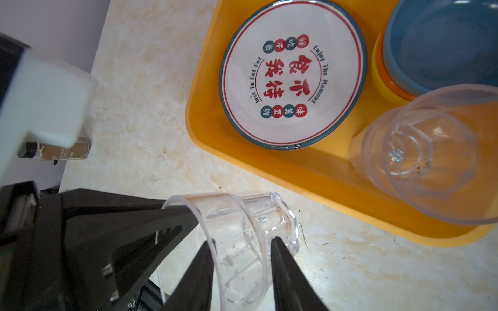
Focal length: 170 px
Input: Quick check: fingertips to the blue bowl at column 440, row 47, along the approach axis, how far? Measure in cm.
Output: 13.3 cm
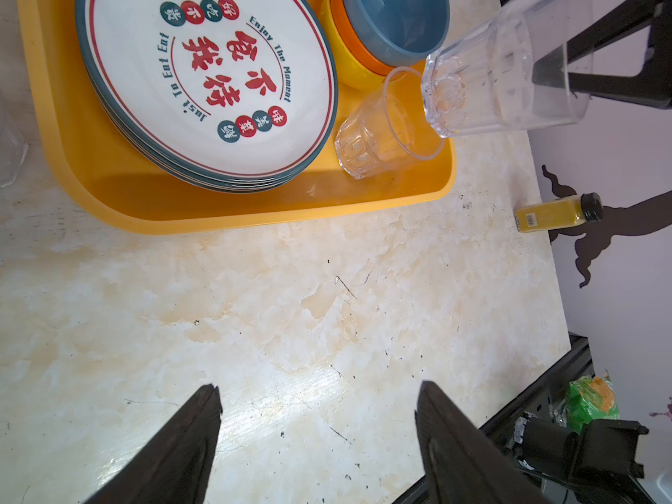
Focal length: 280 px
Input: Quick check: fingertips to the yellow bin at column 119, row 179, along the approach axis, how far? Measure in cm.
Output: 15.3 cm
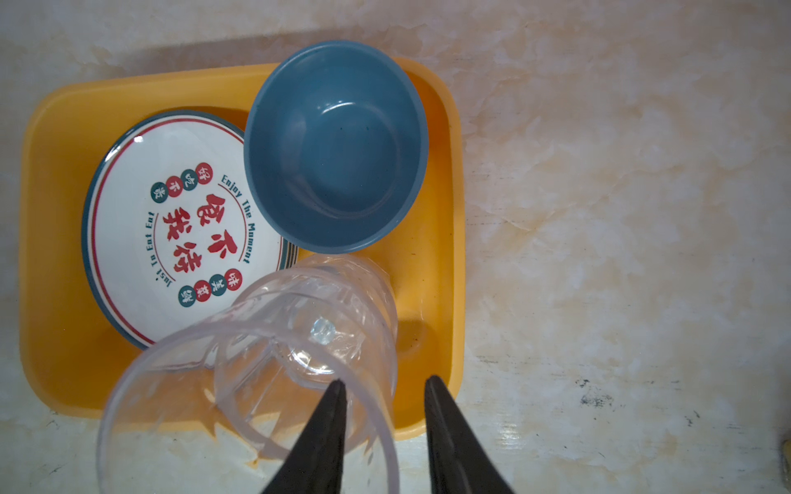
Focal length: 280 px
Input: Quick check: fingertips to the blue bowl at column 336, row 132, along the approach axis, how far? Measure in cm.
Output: 14.7 cm
